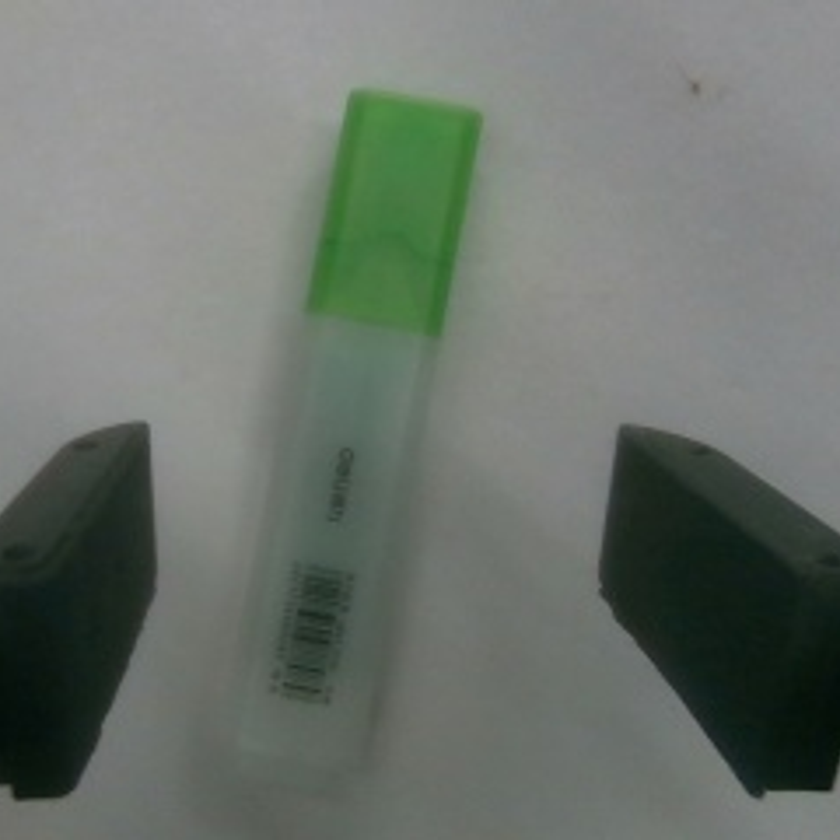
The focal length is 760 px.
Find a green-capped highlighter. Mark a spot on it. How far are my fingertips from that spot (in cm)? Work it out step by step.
Where the fingertips would meet: at (370, 463), depth ≈ 11.2 cm
Green-capped highlighter: at (407, 152), depth ≈ 13.3 cm
Ahead = object depth − fingertip depth = 13.3 − 11.2 = 2.1 cm
Right of the fingertips ≈ 0.8 cm
Down from the fingertips ≈ -5.3 cm
Total distance = √(ahead² + right² + down²) = √(2.1² + 0.8² + (-5.3)²) = 5.8 cm
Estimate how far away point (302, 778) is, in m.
0.148
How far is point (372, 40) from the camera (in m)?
0.148
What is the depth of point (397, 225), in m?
0.132
